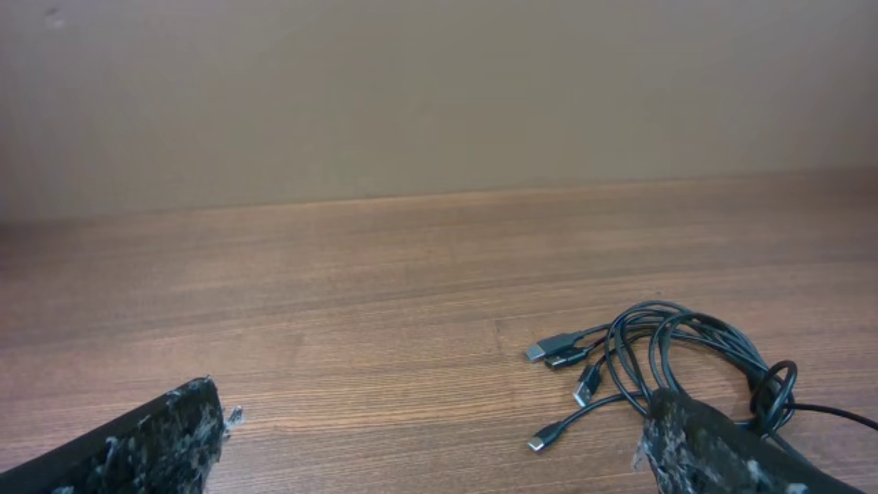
1. how far is the small plug seen at 590,378 off the gripper centerline, left or right (inches)? Use signs: + is right.
+4.3
2. Please tell me the depth of the small plug seen at 590,378 as seen from the camera. Measure in inches.
12.5
